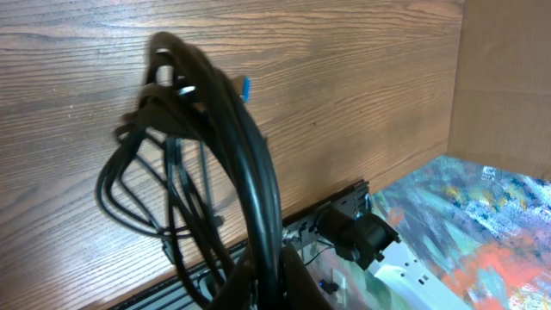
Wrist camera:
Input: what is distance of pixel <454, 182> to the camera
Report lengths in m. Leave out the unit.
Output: 0.918
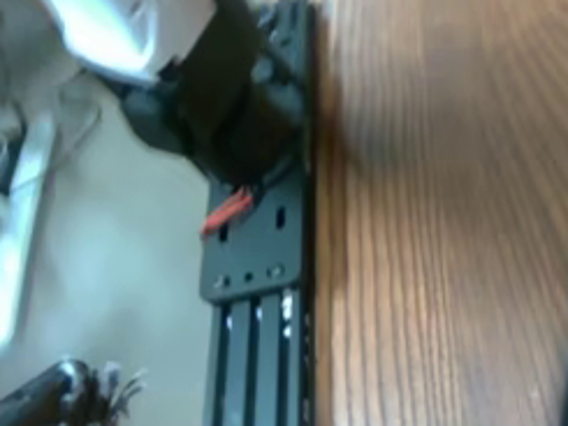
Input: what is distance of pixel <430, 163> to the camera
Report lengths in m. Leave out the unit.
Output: 0.472
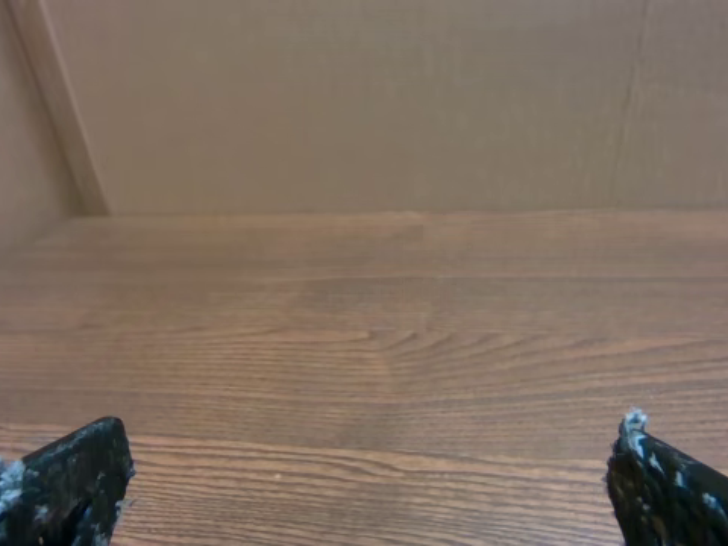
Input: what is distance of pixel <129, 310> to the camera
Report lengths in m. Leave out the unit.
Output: 0.480
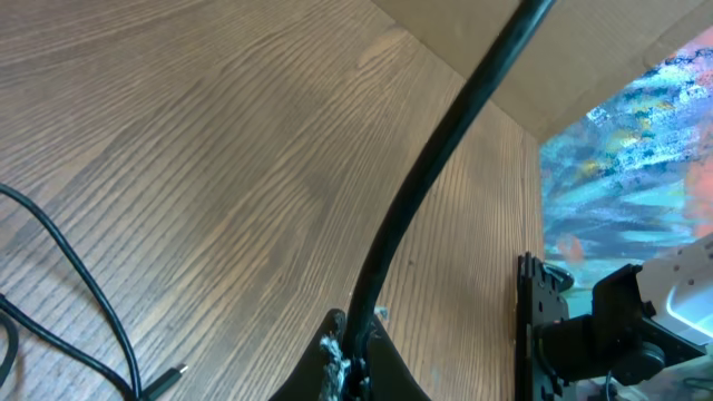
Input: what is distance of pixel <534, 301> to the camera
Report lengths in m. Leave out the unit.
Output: 0.468
